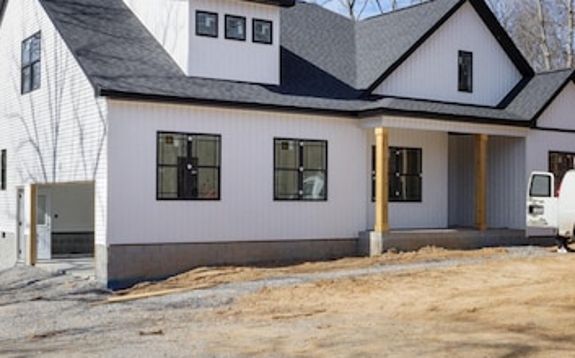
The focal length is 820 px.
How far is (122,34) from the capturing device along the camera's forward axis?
19392 mm

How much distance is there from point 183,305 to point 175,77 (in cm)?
607

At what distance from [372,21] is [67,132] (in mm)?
11084

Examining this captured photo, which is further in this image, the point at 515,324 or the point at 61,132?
the point at 61,132

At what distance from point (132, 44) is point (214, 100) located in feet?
9.99

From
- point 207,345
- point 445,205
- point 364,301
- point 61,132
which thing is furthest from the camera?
point 445,205

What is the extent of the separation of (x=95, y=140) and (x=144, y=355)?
8.20 m

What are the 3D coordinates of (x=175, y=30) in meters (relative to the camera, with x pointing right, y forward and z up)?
(-2.62, 18.97, 3.47)

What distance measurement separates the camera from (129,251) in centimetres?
1665

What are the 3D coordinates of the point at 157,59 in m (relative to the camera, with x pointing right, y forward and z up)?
(-2.99, 18.75, 2.75)

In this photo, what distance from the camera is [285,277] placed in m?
16.4

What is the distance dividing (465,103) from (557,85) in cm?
272

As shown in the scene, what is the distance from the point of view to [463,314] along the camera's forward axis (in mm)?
11357

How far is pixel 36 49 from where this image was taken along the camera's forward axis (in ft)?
68.3

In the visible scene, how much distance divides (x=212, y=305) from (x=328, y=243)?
6248 mm

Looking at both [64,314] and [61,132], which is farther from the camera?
[61,132]

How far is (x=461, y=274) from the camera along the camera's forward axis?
15682mm

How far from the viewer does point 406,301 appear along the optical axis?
508 inches

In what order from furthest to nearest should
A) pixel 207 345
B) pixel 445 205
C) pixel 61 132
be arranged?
1. pixel 445 205
2. pixel 61 132
3. pixel 207 345

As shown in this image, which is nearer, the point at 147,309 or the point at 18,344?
the point at 18,344

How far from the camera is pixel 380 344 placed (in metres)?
9.69

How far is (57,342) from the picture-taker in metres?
11.1

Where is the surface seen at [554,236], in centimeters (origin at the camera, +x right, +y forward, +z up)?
(742, 2287, -160)
